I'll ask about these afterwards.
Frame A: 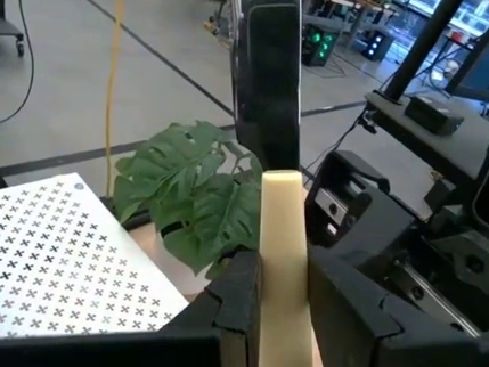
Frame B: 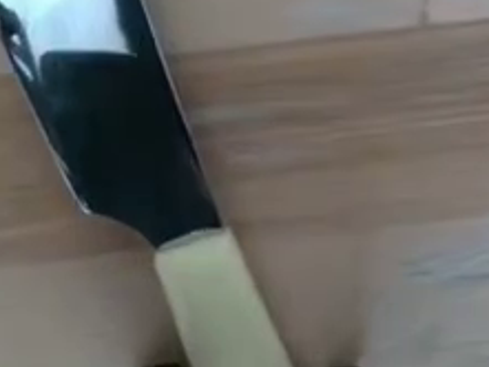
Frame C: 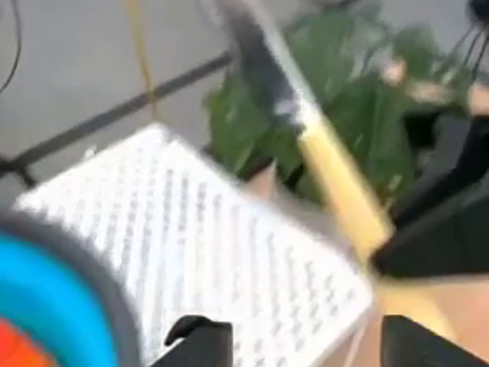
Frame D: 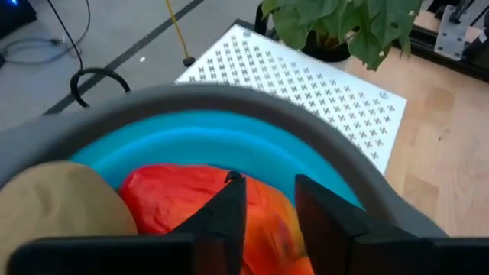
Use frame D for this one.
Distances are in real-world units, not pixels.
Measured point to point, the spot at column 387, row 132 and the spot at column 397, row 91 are 27.1 centimetres apart.
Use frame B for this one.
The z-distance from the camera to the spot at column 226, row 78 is 8.1 centimetres.
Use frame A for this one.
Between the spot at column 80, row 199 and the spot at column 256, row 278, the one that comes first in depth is the spot at column 256, row 278.
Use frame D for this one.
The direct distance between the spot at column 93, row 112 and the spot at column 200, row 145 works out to 6.3 centimetres.
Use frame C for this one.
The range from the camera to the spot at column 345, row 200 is 20.5 centimetres.
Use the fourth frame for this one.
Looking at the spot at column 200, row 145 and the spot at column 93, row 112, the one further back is the spot at column 200, row 145.
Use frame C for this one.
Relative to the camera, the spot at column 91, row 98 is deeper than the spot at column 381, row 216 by 193.4 centimetres.
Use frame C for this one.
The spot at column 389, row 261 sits 20.2 centimetres from the camera.
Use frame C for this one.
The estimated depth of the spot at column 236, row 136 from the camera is 39.9 centimetres.
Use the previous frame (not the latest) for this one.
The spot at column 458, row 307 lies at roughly 50.2 centimetres from the camera.
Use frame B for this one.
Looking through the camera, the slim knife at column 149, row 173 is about 8.2 centimetres away.
